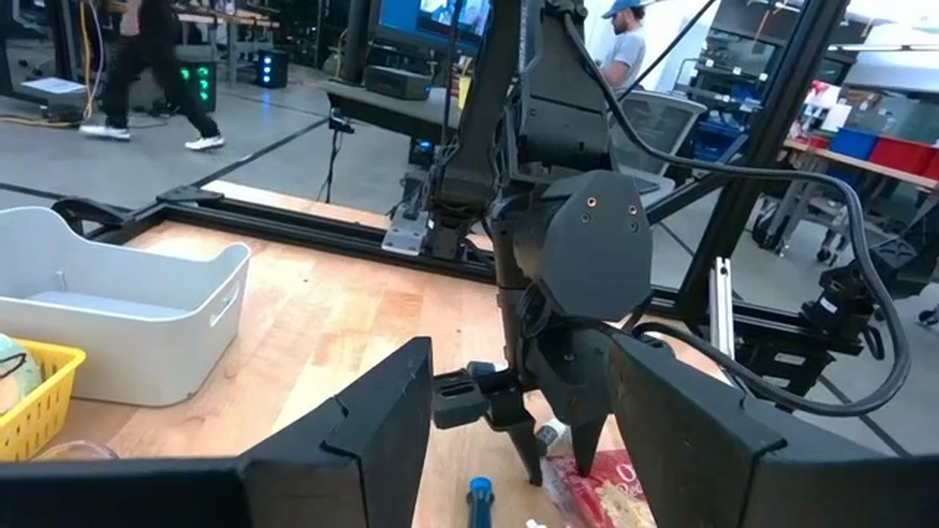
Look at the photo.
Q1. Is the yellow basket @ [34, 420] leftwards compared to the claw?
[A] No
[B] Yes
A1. B

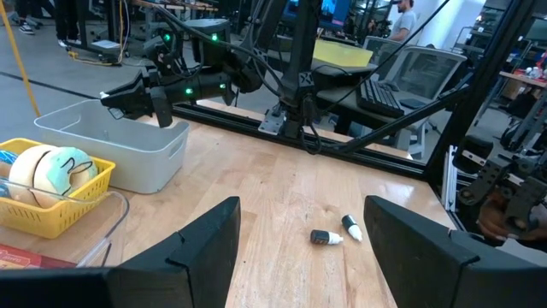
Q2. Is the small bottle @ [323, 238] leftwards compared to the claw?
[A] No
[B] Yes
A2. A

